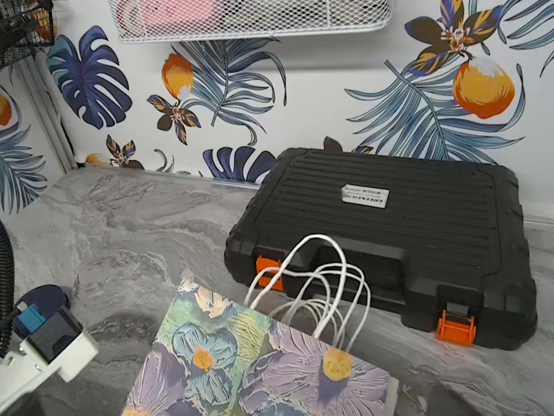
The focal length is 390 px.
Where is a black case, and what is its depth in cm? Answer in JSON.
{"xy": [412, 237], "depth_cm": 51.6}
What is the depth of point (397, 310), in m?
0.48
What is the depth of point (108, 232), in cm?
75.0
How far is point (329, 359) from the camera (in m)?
0.36
